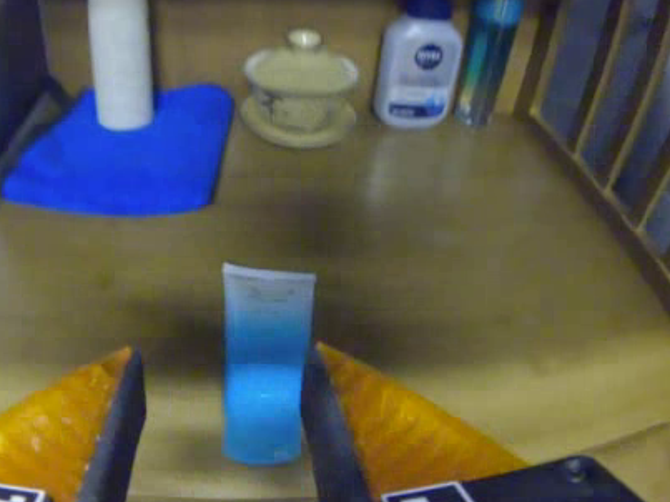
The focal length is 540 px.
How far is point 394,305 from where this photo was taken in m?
0.28

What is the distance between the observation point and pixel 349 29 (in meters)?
0.38

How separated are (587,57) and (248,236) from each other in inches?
11.60

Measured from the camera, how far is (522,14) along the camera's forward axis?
0.39 metres

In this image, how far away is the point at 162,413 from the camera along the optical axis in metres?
0.21

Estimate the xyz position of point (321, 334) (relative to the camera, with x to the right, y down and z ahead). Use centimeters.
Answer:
(-0.5, 4.7, 26.0)

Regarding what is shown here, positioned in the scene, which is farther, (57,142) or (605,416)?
(57,142)

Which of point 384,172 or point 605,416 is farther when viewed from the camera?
point 384,172

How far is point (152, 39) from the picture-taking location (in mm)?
361

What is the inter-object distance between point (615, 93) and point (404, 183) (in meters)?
0.18

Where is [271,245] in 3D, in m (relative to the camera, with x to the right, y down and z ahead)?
(-0.036, -0.004, 0.305)

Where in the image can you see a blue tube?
[265, 364]

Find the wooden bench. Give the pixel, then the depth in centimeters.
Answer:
(454,271), 30.4 centimeters

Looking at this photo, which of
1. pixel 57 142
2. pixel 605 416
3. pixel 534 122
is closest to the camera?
pixel 605 416

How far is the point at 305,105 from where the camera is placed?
0.34 m

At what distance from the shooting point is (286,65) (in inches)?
13.63

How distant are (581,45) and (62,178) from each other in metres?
0.39

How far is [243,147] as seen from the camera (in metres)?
0.38

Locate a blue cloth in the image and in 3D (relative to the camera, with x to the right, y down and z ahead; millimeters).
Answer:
(130,155), at (-134, -70, 328)

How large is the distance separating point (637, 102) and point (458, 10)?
171 mm
